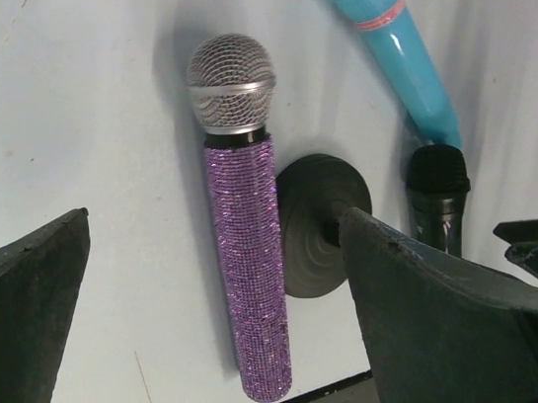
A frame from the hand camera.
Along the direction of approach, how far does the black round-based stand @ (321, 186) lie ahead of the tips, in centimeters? about 10.4 cm
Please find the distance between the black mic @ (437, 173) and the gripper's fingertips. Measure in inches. about 10.8 in
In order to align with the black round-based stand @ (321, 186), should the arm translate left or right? right
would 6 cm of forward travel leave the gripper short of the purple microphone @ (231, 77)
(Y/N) Y
